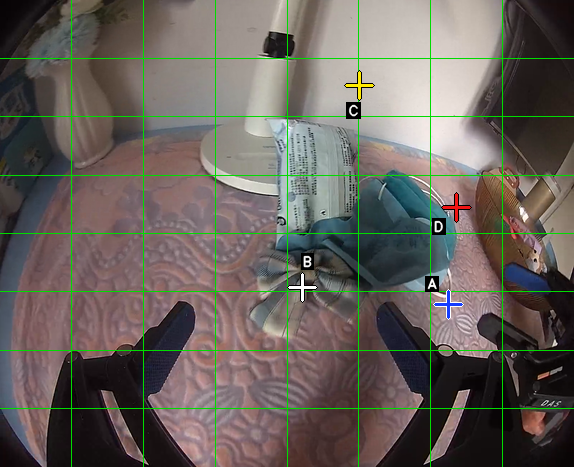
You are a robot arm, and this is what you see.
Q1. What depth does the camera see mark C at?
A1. 27.0 cm

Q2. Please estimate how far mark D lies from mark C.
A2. 24.5 cm

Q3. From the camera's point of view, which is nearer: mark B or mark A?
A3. mark B

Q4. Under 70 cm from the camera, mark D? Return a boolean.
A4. true

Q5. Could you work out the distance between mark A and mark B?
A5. 16.3 cm

